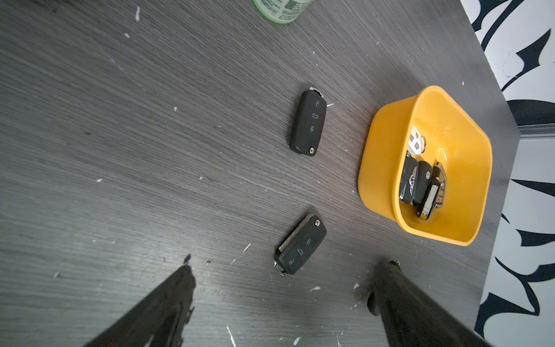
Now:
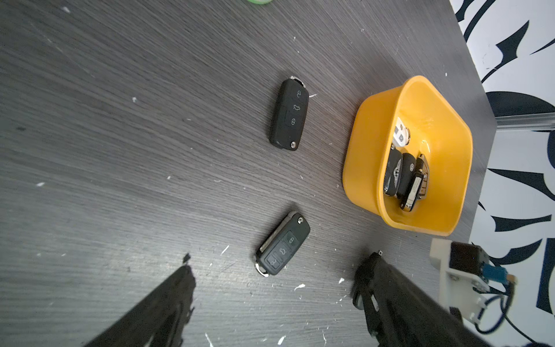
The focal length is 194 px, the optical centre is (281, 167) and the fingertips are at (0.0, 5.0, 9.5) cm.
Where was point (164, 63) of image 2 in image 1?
[200, 77]
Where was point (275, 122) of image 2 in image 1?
[295, 129]
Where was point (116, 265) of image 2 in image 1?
[153, 255]
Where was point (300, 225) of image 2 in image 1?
[317, 227]
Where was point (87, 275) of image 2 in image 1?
[130, 261]
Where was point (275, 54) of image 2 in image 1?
[296, 67]
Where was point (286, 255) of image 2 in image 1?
[303, 256]
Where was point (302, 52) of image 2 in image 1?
[320, 65]
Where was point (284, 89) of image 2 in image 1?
[304, 99]
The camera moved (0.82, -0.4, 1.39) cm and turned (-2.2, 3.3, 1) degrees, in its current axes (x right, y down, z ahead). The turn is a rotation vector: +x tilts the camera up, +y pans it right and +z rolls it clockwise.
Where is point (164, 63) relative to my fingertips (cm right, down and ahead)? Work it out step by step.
Same point in image 1: (200, 77)
Lens distortion: small
Without the rotation = (200, 77) rotated by (2.2, -3.3, -1) degrees = (183, 67)
Disparity in x = 183 − 164 = 19 px
Pixels from centre = 183 − 281 = -98 px
Depth = (focal length × move right − pixels from centre × move ahead) / disparity = (194 × 0.82 − (-98) × 1.39) / 19 = (159.08 − (-136.22)) / 19 = 295.3 / 19 = 15.5 cm
Right of the camera ≈ -9.4 cm
Down from the camera ≈ -7.8 cm
Offset = (right, down, depth) − fingertips = (-9.4, -7.8, 15.5) − (0.0, 5.0, 9.5) = (-9.4, -12.8, 6.0) cm
If I closed now, would that point be between the fingertips? no
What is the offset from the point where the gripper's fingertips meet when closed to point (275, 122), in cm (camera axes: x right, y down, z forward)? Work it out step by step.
Same point in image 1: (295, 129)
Lens distortion: small
Without the rotation = (295, 129) rotated by (2.2, -3.3, -1) degrees = (283, 121)
Disparity in x = 283 − 275 = 8 px, too small to triangulate
Depth ≈ 18.8 cm
Right of the camera ≈ -0.6 cm
Down from the camera ≈ -4.1 cm
Offset = (right, down, depth) − fingertips = (-0.6, -4.1, 18.8) − (0.0, 5.0, 9.5) = (-0.6, -9.1, 9.3) cm
If I closed now, would that point be between the fingertips? no
